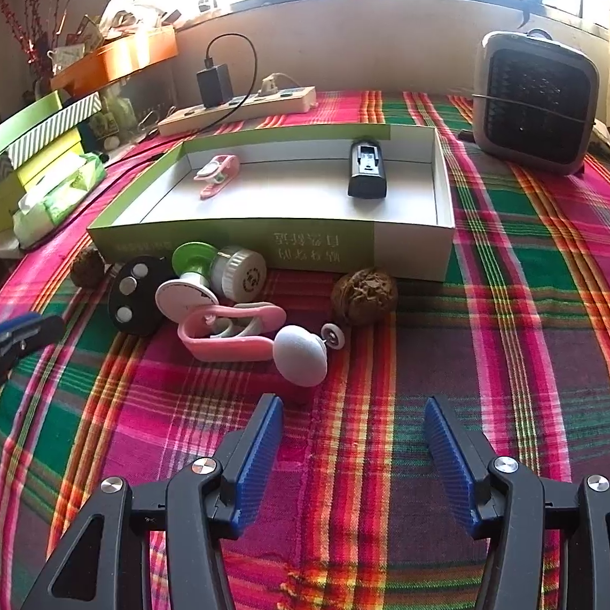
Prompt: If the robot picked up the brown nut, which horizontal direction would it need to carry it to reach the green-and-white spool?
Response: left

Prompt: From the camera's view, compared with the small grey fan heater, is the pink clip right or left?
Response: left

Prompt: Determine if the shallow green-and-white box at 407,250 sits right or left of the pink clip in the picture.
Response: right

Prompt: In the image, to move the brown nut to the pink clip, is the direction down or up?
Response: up

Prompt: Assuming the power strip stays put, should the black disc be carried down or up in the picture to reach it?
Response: up

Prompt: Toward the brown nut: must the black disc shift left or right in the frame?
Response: right

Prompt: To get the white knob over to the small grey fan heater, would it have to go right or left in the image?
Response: right

